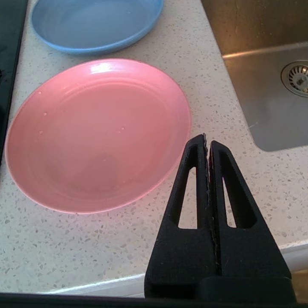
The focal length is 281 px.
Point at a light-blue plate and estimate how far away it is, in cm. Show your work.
Location: (96, 21)
Edge pixels: (32, 27), (153, 27)
Apparent size = 153 - 32 = 121 px
True size ≈ 16.5 cm
Distance from the camera = focal length * true size / apparent size = 281 * 16.5 / 121 = 38.3 cm
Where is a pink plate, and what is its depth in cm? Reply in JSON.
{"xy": [98, 135], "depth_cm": 31.3}
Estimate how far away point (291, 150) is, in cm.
29.9
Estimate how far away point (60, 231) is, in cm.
26.1
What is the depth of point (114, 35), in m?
0.401
